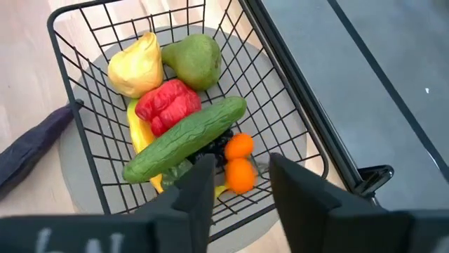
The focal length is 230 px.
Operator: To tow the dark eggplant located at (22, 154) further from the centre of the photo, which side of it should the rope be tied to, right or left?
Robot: Left.
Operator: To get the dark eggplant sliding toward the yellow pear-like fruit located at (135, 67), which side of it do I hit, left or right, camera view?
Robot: Left.
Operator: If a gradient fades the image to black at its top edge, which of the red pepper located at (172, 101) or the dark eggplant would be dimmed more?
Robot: The red pepper.
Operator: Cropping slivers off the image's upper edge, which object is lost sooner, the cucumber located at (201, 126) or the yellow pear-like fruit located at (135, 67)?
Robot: The yellow pear-like fruit.
